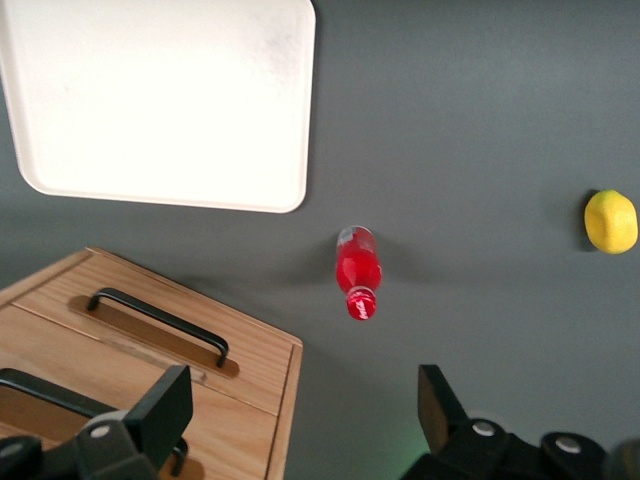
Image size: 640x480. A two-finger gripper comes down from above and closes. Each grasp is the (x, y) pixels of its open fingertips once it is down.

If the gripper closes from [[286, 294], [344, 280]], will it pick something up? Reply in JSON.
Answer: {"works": false, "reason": "finger_hits_object"}

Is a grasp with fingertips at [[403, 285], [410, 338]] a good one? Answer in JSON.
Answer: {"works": false, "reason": "misses"}

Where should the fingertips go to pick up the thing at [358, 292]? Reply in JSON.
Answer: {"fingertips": [[336, 295], [383, 291]]}

